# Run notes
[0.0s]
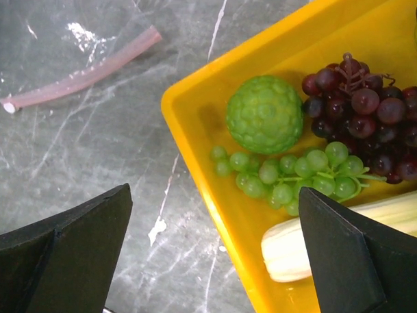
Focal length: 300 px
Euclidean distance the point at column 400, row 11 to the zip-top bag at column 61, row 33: 40.0 centimetres
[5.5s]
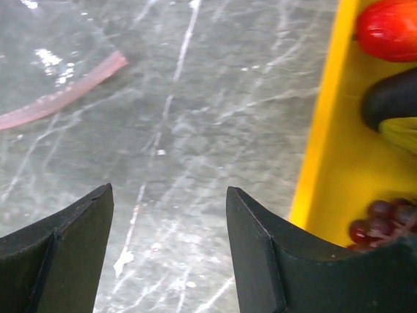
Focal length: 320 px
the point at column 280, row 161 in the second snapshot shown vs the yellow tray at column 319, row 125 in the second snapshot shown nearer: the yellow tray at column 319, row 125 in the second snapshot shown
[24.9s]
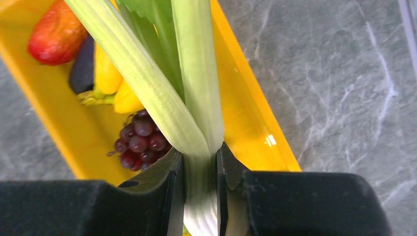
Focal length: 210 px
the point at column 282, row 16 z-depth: 27.1 centimetres
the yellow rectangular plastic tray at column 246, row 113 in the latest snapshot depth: 28.9 centimetres
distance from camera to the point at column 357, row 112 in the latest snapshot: 28.3 centimetres
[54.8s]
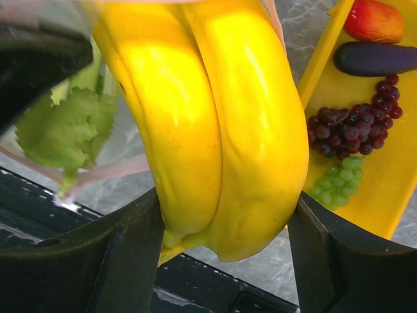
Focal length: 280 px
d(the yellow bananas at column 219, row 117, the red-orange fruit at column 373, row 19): 38.4 centimetres
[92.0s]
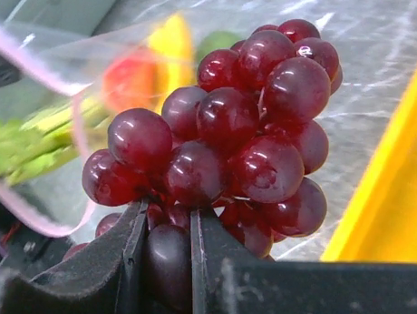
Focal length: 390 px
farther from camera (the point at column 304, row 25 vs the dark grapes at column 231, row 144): the point at column 304, row 25
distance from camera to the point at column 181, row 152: 12.1 centimetres
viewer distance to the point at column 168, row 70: 40.2 centimetres
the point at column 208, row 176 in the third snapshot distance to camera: 11.7 centimetres
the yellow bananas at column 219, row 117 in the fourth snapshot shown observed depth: 11.0 centimetres
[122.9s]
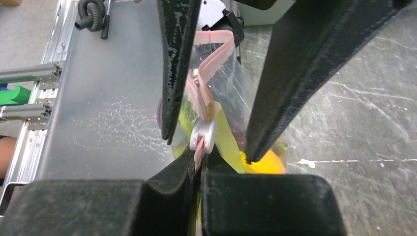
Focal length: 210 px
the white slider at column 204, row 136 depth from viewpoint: 10.9 centimetres
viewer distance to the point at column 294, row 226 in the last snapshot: 2.9 centimetres
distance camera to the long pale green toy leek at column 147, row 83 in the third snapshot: 9.9 centimetres
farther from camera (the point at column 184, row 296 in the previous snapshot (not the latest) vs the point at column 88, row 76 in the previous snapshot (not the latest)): the point at column 88, row 76 in the previous snapshot (not the latest)
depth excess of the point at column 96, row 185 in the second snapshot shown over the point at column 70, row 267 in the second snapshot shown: 27.4 centimetres
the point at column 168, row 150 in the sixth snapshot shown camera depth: 47.3 centimetres
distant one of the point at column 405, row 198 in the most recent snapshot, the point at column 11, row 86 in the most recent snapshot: the point at column 11, row 86 in the most recent snapshot
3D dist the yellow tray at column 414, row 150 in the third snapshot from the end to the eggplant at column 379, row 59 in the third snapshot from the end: 16.4 centimetres
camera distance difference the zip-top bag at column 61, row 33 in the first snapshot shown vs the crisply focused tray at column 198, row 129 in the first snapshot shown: 8.8 centimetres
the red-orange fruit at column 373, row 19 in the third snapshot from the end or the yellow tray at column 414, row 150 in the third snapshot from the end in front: the red-orange fruit
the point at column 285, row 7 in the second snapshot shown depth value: 30.7 centimetres
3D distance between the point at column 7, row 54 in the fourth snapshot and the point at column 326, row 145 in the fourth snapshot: 37.5 centimetres
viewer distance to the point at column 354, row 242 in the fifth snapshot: 35.0 centimetres
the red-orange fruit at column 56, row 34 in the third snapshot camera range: 24.8 centimetres
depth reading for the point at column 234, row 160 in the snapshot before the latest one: 12.3 centimetres
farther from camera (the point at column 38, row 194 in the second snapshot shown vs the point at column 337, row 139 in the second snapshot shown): the point at column 38, row 194 in the second snapshot shown
